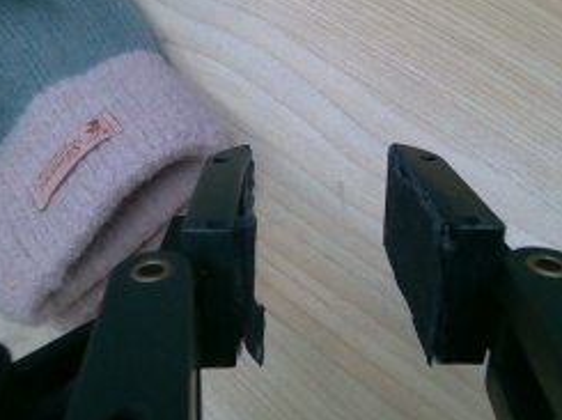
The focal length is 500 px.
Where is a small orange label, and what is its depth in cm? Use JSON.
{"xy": [102, 127], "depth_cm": 14.1}
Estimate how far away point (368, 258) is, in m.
0.17
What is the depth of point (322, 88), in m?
0.19
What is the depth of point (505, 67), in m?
0.19
